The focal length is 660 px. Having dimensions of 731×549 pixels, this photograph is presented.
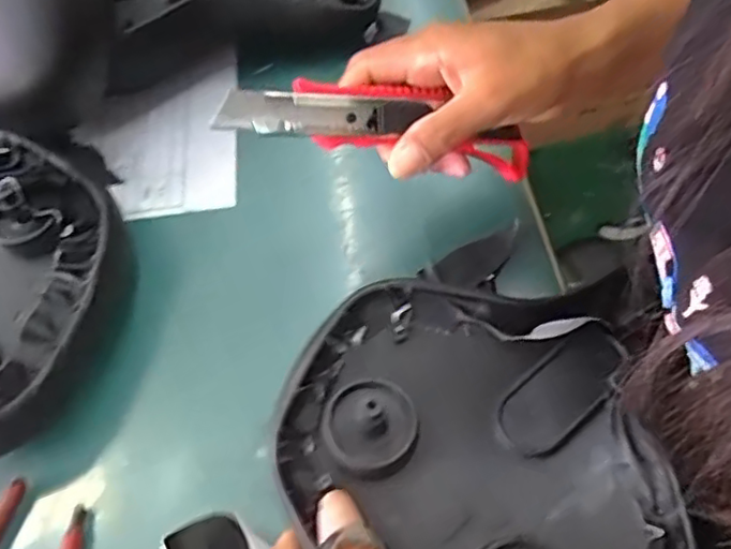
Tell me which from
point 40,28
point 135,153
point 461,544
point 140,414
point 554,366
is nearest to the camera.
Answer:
point 461,544

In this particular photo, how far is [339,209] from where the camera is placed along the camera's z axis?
0.417 m

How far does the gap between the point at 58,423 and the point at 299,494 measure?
15.4 centimetres

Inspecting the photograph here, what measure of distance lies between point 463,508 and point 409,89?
20.1 centimetres

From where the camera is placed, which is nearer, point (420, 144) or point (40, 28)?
point (420, 144)

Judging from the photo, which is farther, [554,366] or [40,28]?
[40,28]

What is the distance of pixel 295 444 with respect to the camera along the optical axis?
0.961 ft

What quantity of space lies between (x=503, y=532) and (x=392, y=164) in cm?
17.3

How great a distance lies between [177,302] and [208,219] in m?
0.064

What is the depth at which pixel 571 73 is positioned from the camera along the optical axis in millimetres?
328

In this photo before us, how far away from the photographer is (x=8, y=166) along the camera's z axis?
387mm

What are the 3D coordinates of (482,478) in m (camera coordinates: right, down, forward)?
(0.052, 0.090, 0.292)

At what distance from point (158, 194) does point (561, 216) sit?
0.303 m

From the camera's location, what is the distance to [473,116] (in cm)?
32.1

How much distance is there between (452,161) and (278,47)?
0.216m

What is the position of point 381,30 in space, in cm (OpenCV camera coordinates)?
(1.2, -18.1, 49.4)

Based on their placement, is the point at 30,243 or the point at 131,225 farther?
the point at 131,225

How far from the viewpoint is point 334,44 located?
49.4 centimetres

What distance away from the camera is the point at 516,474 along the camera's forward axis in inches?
11.48

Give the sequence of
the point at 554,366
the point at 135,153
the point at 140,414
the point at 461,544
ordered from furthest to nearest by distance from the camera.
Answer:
the point at 135,153 > the point at 140,414 > the point at 554,366 > the point at 461,544

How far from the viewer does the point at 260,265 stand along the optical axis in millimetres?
407

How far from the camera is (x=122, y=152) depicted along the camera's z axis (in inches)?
18.42

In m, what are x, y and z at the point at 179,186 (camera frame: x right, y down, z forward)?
(-0.125, -0.060, 0.447)
